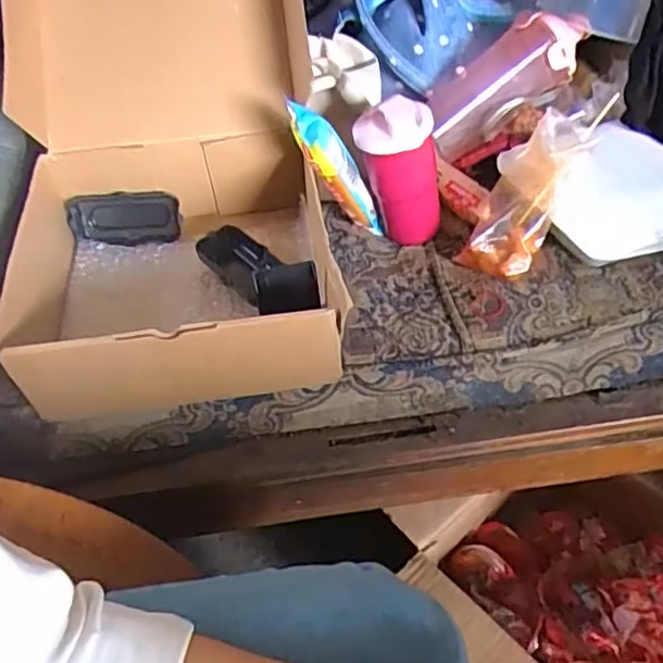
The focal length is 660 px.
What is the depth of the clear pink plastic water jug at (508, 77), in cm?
76.2
